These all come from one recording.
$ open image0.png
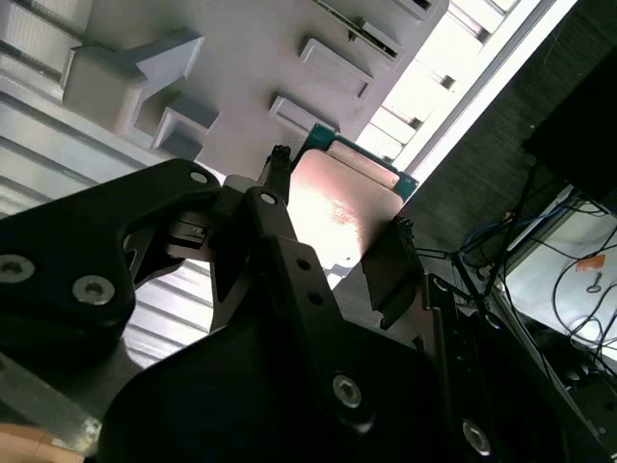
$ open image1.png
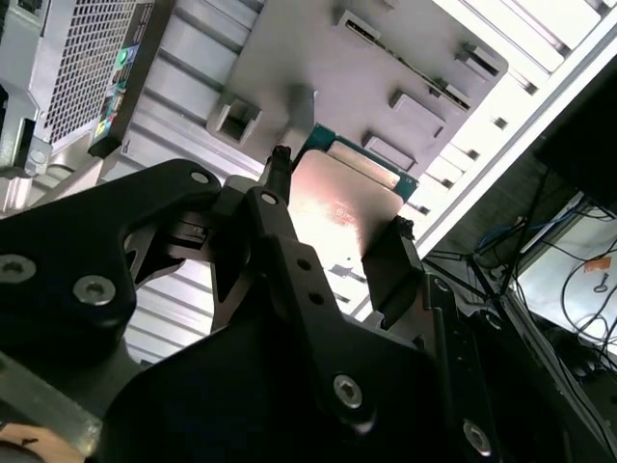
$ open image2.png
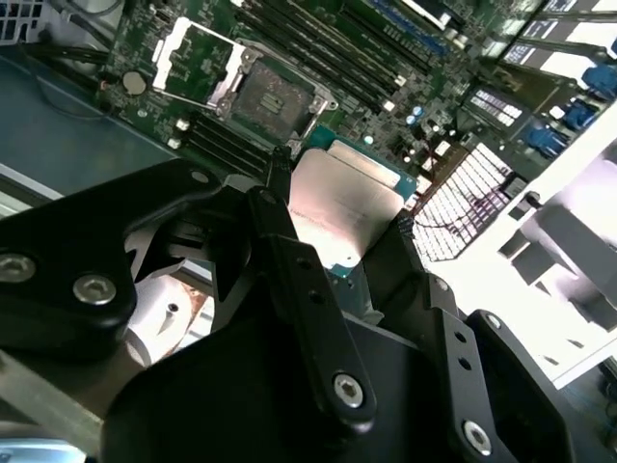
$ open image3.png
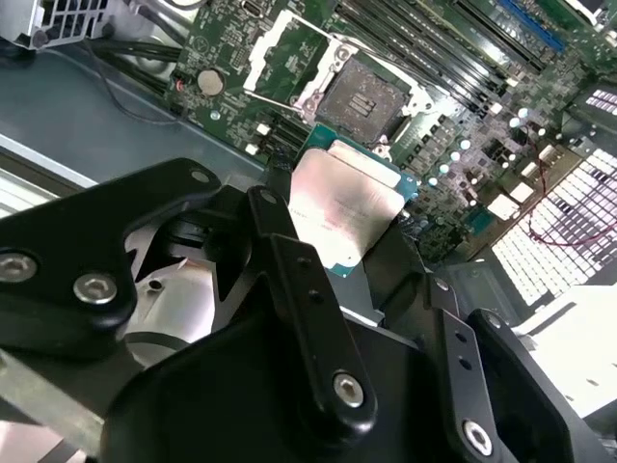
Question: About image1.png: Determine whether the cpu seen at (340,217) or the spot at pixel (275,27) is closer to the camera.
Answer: The cpu seen at (340,217) is in front.

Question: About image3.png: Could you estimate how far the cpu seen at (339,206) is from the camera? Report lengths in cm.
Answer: Roughly 14.2 centimeters.

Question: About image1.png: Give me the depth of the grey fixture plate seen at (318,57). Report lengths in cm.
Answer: 34.6 centimeters or so.

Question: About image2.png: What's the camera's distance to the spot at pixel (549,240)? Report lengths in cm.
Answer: About 41.4 centimeters.

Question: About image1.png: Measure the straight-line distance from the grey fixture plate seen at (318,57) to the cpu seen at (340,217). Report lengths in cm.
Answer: My estimate is 25.3 centimeters.

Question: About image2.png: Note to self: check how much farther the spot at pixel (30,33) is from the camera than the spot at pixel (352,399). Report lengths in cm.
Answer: The gap is 26.6 centimeters.

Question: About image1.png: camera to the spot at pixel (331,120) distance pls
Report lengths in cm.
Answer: About 37.6 centimeters from the camera.

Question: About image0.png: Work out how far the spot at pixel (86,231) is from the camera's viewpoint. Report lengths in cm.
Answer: Somewhere near 7.2 centimeters.

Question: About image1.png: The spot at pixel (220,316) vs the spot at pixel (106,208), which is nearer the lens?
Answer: The closer one is the spot at pixel (106,208).

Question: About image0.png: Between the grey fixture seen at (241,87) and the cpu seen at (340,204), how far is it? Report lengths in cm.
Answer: Best guess: 19.9 centimeters.

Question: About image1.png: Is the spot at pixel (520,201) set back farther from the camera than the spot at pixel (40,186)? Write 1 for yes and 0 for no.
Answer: 1

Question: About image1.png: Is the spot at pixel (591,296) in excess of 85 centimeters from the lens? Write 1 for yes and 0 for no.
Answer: 1

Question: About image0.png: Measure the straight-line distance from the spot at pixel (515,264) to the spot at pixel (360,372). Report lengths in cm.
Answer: ~139.9 centimeters

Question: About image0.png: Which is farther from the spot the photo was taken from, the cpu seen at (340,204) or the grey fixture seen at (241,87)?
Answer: The grey fixture, I'd say.

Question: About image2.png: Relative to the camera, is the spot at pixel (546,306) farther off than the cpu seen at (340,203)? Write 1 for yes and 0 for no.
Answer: 1

